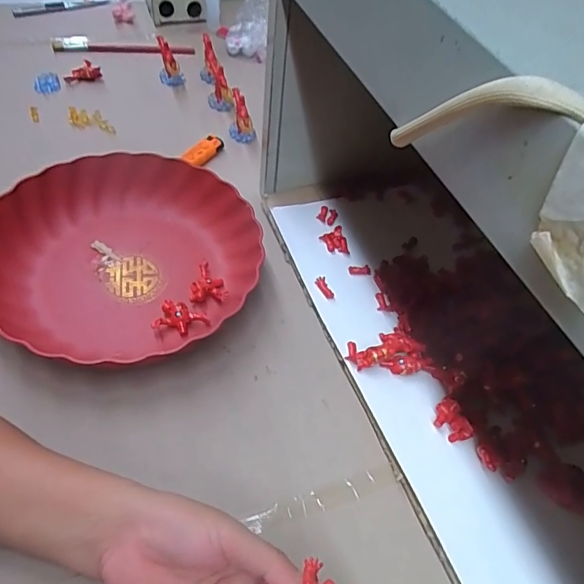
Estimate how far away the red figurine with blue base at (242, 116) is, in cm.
59.8
